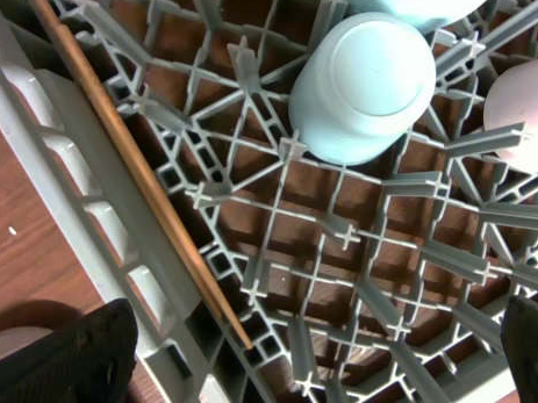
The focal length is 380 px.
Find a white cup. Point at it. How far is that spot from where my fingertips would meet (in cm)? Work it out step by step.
Where the fingertips would meet: pixel (309, 330), depth ≈ 9.5 cm
White cup: pixel (364, 88), depth ≈ 16.9 cm
Forward = object depth - fingertip depth = 16.9 - 9.5 = 7.4 cm
Right of the fingertips ≈ 2.4 cm
Down from the fingertips ≈ -8.1 cm
Distance = √(forward² + right² + down²) = √(7.4² + 2.4² + (-8.1)²) = 11.2 cm
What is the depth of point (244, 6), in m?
0.265
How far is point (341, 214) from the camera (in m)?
0.279
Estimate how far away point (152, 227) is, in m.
0.236
